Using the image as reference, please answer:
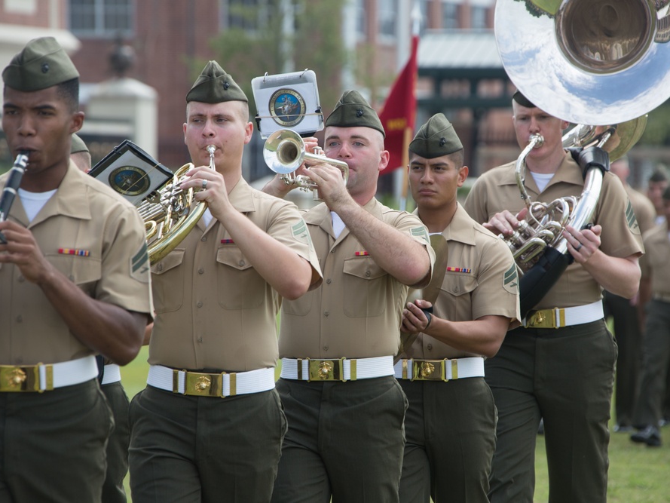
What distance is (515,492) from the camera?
10.9 m

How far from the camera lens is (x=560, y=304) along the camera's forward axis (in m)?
11.7

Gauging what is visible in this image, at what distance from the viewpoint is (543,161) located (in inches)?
477

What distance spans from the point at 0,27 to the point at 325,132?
128 ft

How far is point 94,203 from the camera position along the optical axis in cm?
735

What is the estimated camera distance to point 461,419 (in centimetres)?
1026

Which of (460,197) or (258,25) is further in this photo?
(258,25)

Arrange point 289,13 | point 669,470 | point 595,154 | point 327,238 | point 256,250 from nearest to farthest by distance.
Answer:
point 256,250 → point 327,238 → point 595,154 → point 669,470 → point 289,13

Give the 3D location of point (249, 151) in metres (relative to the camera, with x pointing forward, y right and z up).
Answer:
(68.90, -2.66, 3.08)

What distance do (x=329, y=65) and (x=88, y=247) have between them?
187ft

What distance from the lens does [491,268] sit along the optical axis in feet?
34.7

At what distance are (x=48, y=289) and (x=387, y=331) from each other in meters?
3.00

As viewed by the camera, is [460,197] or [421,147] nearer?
[421,147]

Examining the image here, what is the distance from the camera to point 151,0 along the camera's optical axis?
7142 centimetres

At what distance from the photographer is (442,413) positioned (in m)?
10.3

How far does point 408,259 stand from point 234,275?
0.87 meters

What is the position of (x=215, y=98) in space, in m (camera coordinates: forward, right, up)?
(9.03, -0.48, 0.62)

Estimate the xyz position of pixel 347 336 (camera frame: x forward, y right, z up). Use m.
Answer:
(9.46, 0.05, -0.36)

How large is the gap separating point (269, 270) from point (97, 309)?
1.41m

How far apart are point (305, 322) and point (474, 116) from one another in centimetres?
6187

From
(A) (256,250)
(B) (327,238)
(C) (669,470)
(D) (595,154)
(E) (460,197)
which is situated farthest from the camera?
(E) (460,197)

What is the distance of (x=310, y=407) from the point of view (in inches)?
370

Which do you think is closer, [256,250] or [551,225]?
[256,250]
